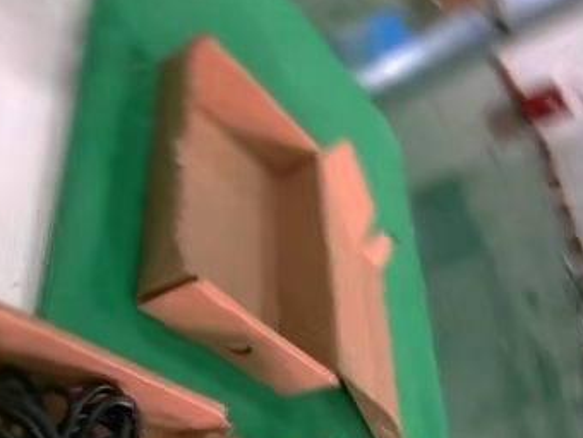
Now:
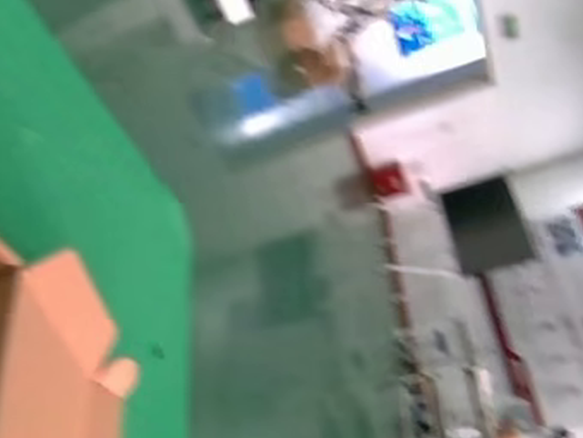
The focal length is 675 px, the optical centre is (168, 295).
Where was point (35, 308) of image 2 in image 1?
[330, 185]
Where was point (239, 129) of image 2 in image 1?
[380, 71]
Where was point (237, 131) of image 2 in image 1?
[379, 73]
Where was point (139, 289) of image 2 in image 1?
[374, 187]
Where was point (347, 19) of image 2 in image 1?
out of view
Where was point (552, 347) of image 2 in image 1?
out of view
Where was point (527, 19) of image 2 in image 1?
out of view
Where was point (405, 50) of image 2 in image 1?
out of view
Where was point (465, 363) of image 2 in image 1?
out of view
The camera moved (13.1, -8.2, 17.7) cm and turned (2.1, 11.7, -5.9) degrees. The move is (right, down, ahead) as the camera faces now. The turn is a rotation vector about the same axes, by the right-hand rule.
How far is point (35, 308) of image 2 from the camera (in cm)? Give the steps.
Same point in image 1: (330, 185)
Lens distortion: small
Without the rotation = (330, 185) rotated by (-2.1, -11.7, 5.9) degrees = (198, 223)
Disparity in x = 198 - 35 = 163 px
Pixels from centre = 198 - 168 = 30 px
Depth = (focal length * move right - pixels from centre * move ahead) / disparity = (675 * 13.1 - 30 * 17.7) / 163 = (8842.5 - 531) / 163 = 8311.5 / 163 = 51.0 cm
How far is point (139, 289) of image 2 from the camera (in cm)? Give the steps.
Same point in image 1: (374, 187)
Lens distortion: small
Without the rotation = (374, 187) rotated by (-2.1, -11.7, 5.9) degrees = (238, 230)
Disparity in x = 238 - 139 = 99 px
Pixels from centre = 238 - 168 = 70 px
Depth = (focal length * move right - pixels from centre * move ahead) / disparity = (675 * 13.1 - 70 * 17.7) / 99 = (8842.5 - 1239) / 99 = 7603.5 / 99 = 76.8 cm
